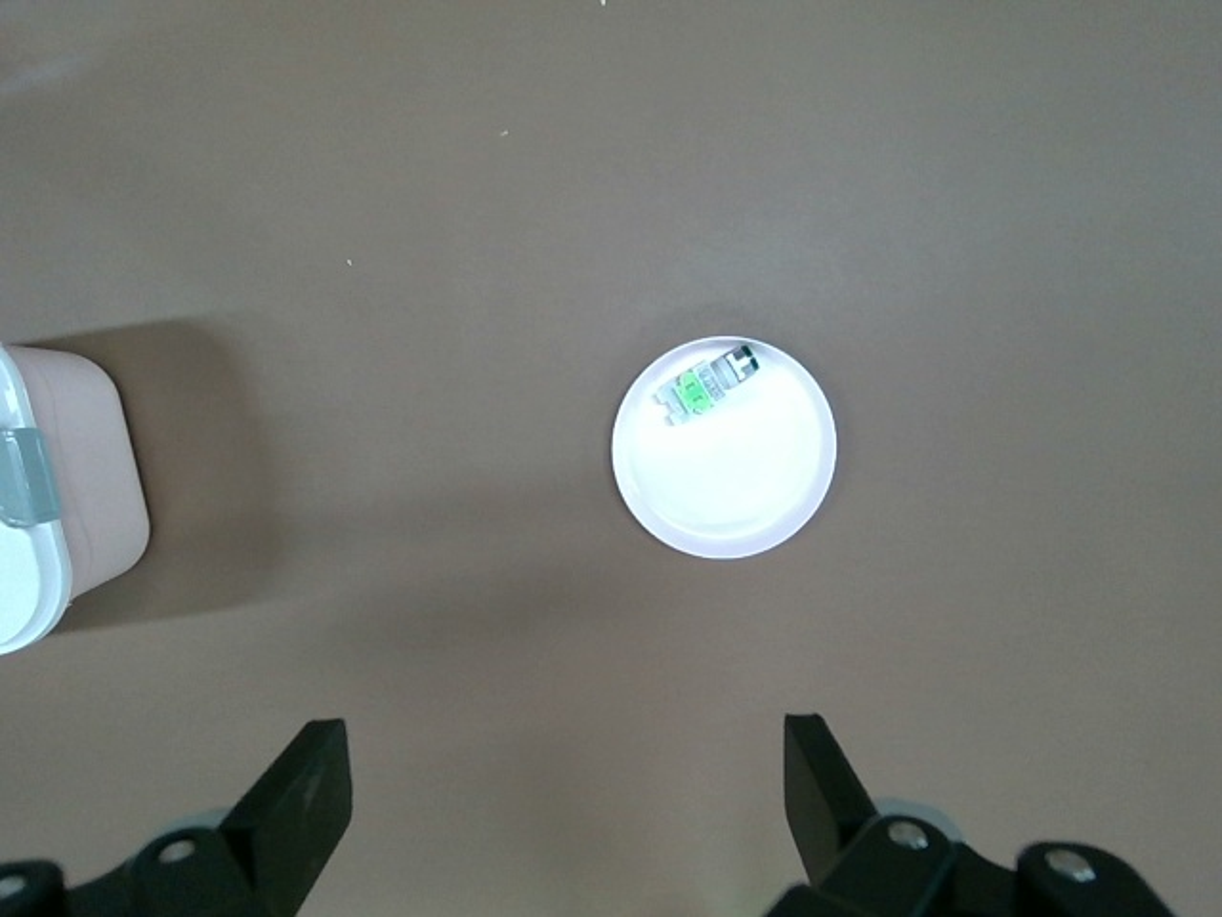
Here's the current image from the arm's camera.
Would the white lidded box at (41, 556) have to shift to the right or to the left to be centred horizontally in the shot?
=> Right
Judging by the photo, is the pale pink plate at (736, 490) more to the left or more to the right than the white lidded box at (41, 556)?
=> Right
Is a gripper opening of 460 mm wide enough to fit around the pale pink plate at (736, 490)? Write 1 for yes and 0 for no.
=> 1
